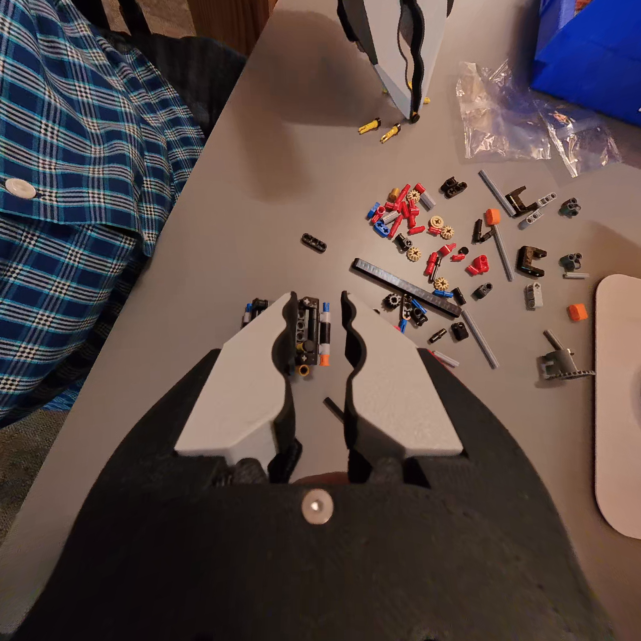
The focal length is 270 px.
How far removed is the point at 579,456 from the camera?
227mm

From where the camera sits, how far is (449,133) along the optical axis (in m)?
0.278

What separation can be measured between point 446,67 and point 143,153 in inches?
12.70

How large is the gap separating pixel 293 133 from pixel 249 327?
0.775ft

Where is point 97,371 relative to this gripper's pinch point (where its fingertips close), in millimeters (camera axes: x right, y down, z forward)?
(-165, 53, 46)

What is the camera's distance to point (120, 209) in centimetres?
16.7

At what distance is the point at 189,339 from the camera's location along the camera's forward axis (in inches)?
8.28

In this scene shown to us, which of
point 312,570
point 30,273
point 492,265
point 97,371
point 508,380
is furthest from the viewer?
point 492,265

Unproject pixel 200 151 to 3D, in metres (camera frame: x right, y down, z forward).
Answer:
(-0.130, -0.183, 0.290)

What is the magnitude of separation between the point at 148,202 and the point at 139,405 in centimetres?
15.6

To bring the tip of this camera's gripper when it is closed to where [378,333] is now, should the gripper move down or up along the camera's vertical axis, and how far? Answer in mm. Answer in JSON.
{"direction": "down", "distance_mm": 20}

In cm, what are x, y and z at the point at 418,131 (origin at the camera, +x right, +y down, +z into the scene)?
(10.0, -19.1, 27.3)

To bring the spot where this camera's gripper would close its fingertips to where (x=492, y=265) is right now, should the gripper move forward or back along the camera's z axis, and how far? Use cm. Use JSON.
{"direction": "forward", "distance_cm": 10.1}

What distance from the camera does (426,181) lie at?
263 mm

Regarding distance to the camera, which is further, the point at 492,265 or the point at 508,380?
the point at 492,265

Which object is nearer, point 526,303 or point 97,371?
point 97,371

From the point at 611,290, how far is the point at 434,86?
27.2 cm

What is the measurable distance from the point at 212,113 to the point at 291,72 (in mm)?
96

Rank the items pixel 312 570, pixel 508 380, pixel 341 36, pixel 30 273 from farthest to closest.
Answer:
pixel 341 36
pixel 508 380
pixel 30 273
pixel 312 570

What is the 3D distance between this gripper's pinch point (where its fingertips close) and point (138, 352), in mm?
153

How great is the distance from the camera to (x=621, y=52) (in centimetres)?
25.0

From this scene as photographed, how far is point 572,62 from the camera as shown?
26.6 centimetres

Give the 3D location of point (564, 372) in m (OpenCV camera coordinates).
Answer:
(0.201, 0.043, 0.222)

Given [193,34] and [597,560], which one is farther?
[193,34]

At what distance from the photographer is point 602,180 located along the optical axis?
0.944ft

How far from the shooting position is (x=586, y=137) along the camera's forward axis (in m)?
0.284

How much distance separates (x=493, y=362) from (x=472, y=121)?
24.4 centimetres
